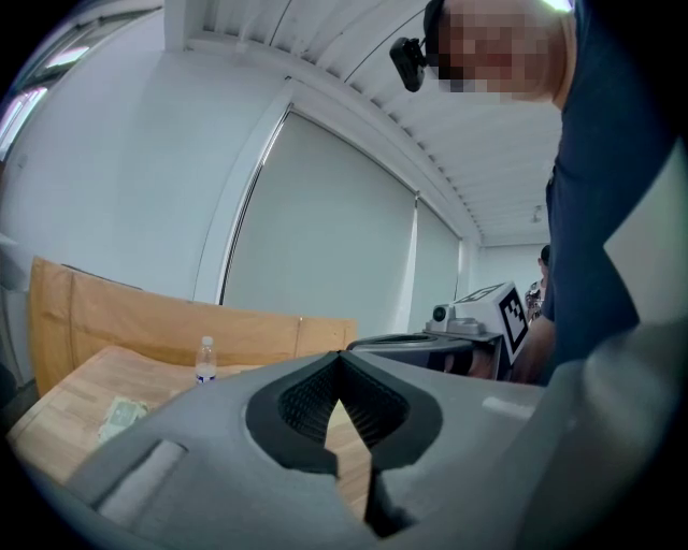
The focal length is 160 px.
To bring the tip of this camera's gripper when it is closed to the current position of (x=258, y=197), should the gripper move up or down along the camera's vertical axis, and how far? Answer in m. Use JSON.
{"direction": "up", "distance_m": 0.549}

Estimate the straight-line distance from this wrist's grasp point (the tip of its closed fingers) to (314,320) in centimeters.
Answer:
84.0

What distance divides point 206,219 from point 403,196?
6.386ft

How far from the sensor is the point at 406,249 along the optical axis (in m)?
1.797

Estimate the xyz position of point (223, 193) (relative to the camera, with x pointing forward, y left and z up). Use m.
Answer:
(0.652, 0.601, 0.399)

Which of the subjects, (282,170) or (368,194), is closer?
(282,170)

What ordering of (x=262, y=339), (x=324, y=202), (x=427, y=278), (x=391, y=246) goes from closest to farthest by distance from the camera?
(x=262, y=339)
(x=324, y=202)
(x=391, y=246)
(x=427, y=278)

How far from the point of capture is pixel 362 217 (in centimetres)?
142.0

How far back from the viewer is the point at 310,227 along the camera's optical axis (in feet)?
3.722

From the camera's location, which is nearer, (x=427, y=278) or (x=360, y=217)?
(x=360, y=217)

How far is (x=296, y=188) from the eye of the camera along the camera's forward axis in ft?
3.498

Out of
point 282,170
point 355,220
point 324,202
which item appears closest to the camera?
point 282,170

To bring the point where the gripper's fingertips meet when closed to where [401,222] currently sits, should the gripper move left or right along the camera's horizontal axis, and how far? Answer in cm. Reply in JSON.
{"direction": "right", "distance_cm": 65.7}

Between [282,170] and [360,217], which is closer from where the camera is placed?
[282,170]

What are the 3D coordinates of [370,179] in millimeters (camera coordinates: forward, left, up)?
(1485, -270, 943)

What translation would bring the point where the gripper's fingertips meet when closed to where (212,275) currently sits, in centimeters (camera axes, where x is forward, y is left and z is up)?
(52.2, 61.5, 4.4)

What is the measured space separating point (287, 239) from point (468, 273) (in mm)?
3346

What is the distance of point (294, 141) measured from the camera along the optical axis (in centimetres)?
104.3

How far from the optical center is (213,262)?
0.636 metres

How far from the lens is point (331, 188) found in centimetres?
123.4

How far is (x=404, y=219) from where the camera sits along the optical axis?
1789 millimetres

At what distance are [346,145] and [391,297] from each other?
1589mm

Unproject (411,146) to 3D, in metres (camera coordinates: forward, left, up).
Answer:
(1.473, -0.764, 1.435)

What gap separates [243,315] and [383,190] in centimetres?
167.1

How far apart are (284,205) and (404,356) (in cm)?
113.9

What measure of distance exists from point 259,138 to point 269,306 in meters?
1.054

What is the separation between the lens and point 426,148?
1.595 meters
